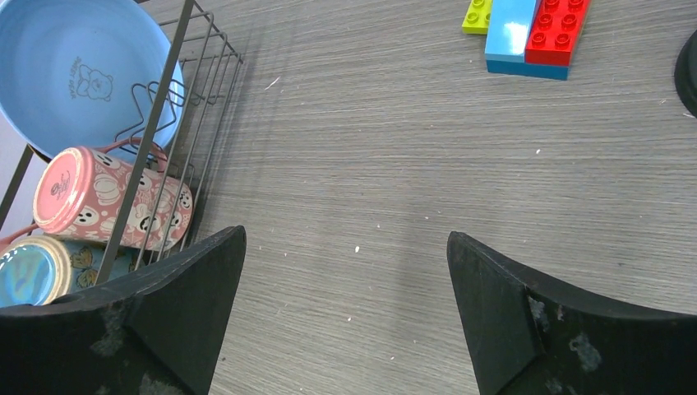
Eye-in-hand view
Question: Say how far the spot at (528, 325) is from the spot at (474, 45). I need it in cm. Round it. Just the number.
Answer: 31

Question: Report the point-to-point distance between the spot at (175, 159) and the spot at (79, 213). I need it in cm. Round it. Just the number.
Answer: 19

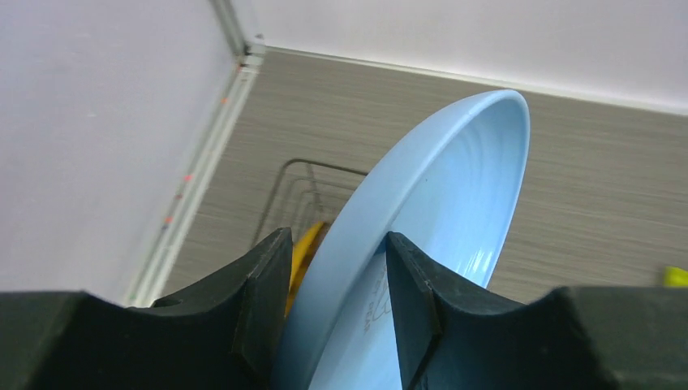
Question: Say how far the spot at (345, 45) is from the spot at (582, 241). I need it in cm. Round it. Just the number.
Answer: 49

Question: Report the point-to-point distance between the spot at (320, 31) and the spot at (144, 353). I need it in cm. Round it. Just the number.
Answer: 65

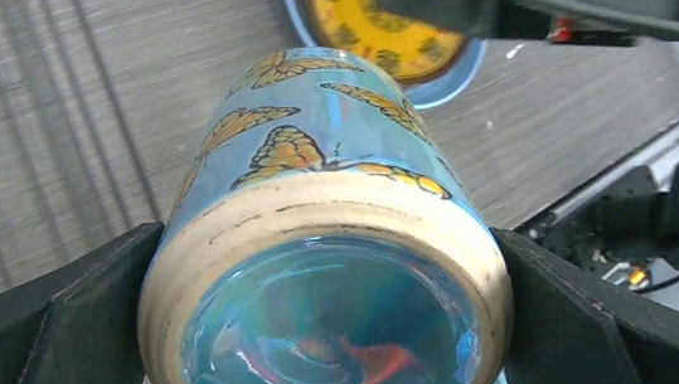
Question: Say how far the spot at (285, 330) is from the spot at (199, 373). I need it in cm. Round it. Just the number.
Answer: 2

Question: Report the point-to-point distance between the spot at (5, 199) and the spot at (295, 122). I need it in cm. Round it. Just the number.
Answer: 26

